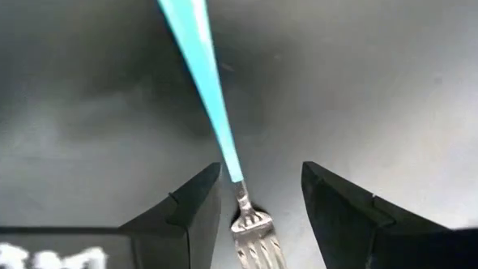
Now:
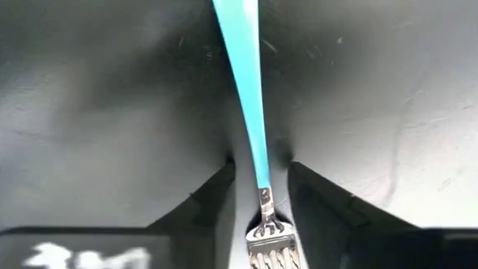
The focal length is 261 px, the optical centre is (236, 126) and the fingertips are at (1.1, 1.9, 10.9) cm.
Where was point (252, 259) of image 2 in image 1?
[238, 247]
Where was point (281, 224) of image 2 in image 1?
[259, 214]
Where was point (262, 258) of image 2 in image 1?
[246, 244]
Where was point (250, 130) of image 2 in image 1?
[219, 134]
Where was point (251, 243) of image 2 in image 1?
[236, 233]
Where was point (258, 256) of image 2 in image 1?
[243, 244]
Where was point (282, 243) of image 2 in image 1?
[262, 230]
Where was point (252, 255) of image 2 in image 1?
[238, 244]
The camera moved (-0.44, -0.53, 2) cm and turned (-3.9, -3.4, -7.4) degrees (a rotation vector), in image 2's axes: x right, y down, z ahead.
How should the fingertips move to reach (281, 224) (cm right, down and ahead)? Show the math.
Same point in image 1: (259, 214)
Lens distortion: small
With the camera's turn undone = (259, 214) rotated by (3.9, 3.4, 7.4) degrees = (264, 198)
Shift in y = 198 - 224 = -26 px
Pixels from centre = 198 - 126 = 72 px
Depth = (focal length × move down - pixels from centre × move ahead) / shift = (261 × (-0.53) - 72 × 2) / (-26) = (-138.33 - 144) / (-26) = -282.33 / (-26) = 10.9 cm
Right of the camera = (x - centre x) × depth / focal length = (281 - 236) × 10.9 / 261 = 1.9 cm
Down from the camera = (y - centre y) × depth / focal length = (224 - 126) × 10.9 / 261 = 4.1 cm
Offset = (right, down, depth) - fingertips = (1.9, 4.1, 10.9) - (1.1, 1.9, 10.9) = (0.8, 2.2, 0.0) cm
Would closing now pinch that exact spot? no
